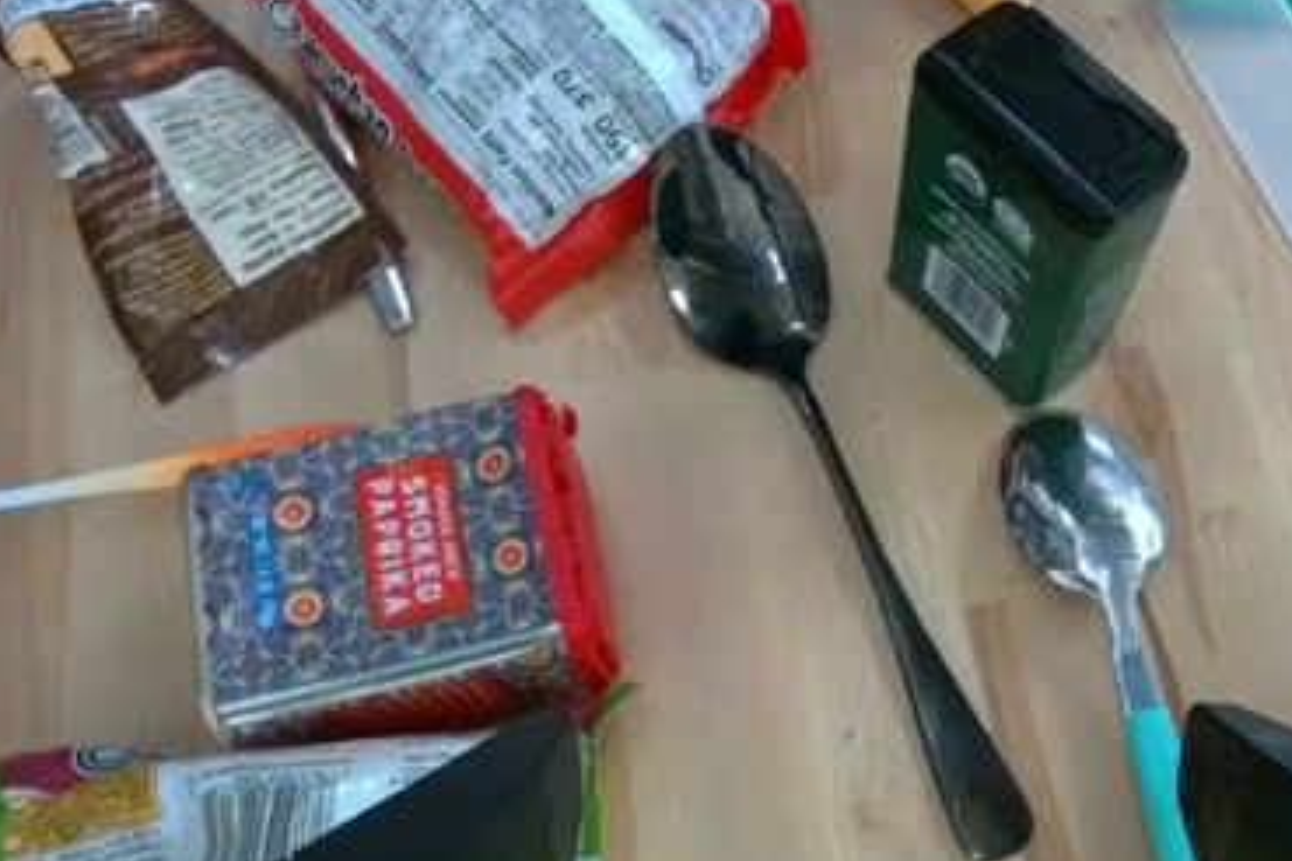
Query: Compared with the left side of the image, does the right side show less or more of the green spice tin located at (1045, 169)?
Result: More
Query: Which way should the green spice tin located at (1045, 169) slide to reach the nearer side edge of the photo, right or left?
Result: Right
